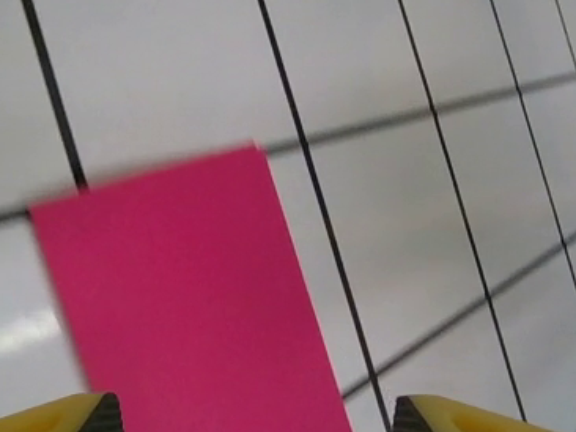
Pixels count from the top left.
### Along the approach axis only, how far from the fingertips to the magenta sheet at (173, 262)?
105 millimeters

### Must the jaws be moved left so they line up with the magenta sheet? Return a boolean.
true

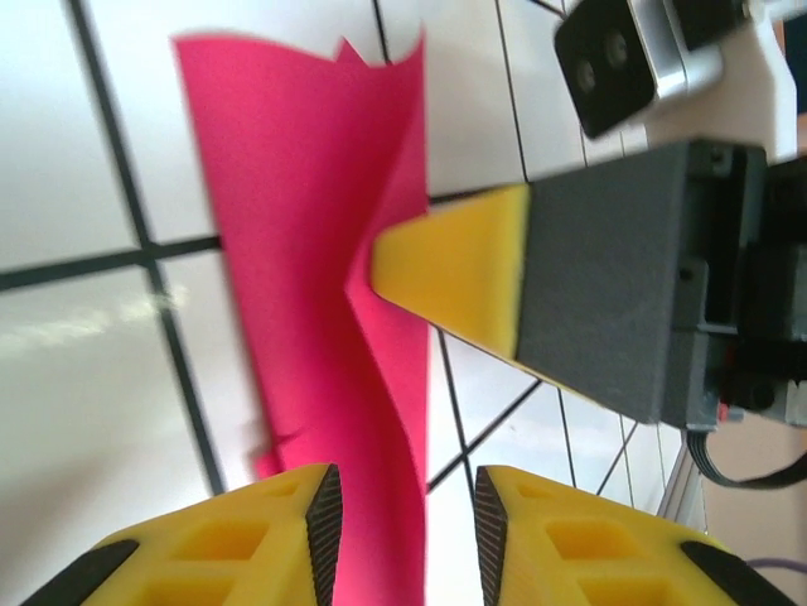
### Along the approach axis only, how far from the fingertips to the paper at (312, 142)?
77 millimeters

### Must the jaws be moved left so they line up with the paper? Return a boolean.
true

